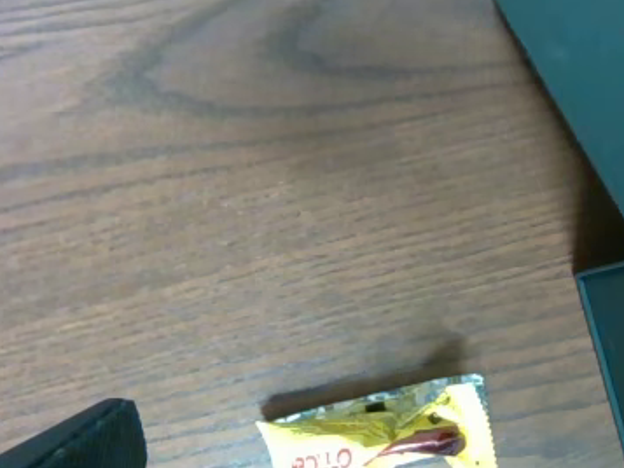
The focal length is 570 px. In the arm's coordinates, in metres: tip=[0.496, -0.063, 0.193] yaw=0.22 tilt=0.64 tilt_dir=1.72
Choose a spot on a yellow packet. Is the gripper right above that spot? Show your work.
Yellow packet: at (346, 440)
Spot straight below the gripper: (372, 366)
Error right in the picture ≈ -0.011 m
Error up in the picture ≈ -0.031 m
Picture right, in the arm's axes = (cos(yaw), sin(yaw)) = (cos(0.22), sin(0.22)) = (0.976, 0.218)
Picture up, in the arm's axes = (-sin(yaw), cos(yaw)) = (-0.218, 0.976)
Move = error right × picture right + error up × picture up = -0.011 × (0.976, 0.218) + (-0.031) × (-0.218, 0.976) = (-0.004, -0.033) m
Goal = tip + move = (0.496, -0.063) + (-0.004, -0.033) = (0.492, -0.096) m
Distance to move = √((-0.004)² + (-0.033)²) = 0.033 m
Lined up (within 0.02 m)? 0.033 ≥ 0.02, so no
